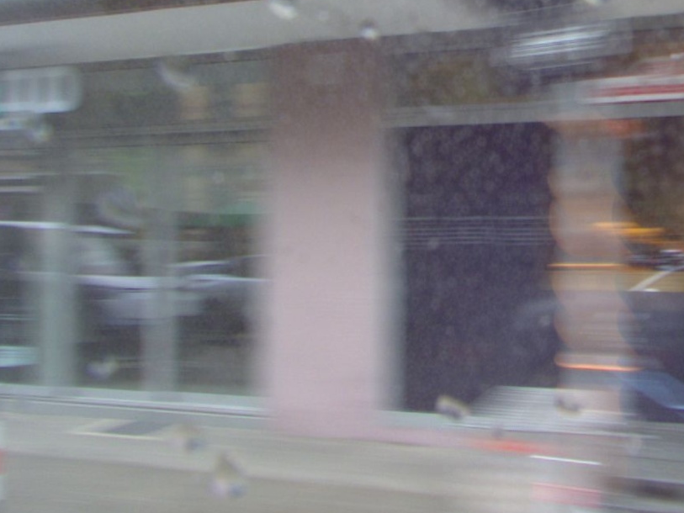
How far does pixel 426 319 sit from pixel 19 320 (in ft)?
16.2

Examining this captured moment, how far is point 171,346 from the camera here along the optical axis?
24.3ft

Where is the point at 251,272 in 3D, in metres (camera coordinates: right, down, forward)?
(-1.29, 0.23, 12.99)

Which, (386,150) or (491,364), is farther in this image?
(386,150)

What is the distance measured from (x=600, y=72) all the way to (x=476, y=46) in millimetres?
3086

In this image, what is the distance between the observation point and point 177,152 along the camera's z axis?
7.48 metres

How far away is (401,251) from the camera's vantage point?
6285mm

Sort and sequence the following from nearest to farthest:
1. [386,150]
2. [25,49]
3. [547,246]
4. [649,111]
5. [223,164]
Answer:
[649,111] < [547,246] < [386,150] < [25,49] < [223,164]

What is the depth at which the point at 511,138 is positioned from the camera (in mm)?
5842

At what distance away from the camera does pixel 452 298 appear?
6.07m

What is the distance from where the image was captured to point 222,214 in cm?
1324

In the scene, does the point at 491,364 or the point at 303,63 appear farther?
the point at 303,63

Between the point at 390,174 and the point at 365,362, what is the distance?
1.39 m

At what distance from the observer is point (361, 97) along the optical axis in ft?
21.1

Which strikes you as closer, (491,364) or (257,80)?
(491,364)

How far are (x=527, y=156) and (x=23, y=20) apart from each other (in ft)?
12.3

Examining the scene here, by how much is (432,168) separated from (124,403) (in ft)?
11.0

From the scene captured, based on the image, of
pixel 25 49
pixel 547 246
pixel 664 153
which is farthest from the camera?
pixel 664 153

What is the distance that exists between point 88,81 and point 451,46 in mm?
4041

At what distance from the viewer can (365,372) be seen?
640 cm

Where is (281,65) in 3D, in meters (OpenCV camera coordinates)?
(-0.45, -1.46, 6.80)

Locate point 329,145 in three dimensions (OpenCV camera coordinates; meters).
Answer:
(-0.07, -0.84, 6.57)

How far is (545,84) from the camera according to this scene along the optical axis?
10.4 feet
